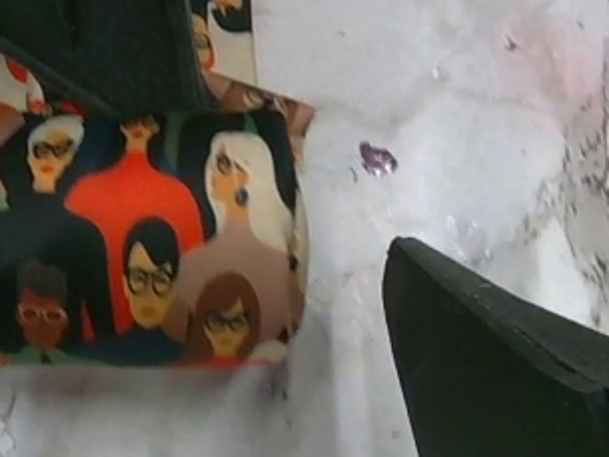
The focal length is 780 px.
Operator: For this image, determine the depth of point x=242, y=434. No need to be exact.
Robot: Maybe 17cm.
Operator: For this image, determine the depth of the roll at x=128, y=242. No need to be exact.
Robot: Maybe 13cm.
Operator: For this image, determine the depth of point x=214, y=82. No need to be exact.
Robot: Maybe 19cm.
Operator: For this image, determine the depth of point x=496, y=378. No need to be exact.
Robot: Maybe 10cm.
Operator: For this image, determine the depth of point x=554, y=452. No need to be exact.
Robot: Maybe 8cm.
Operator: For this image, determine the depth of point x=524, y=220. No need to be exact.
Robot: Maybe 20cm.
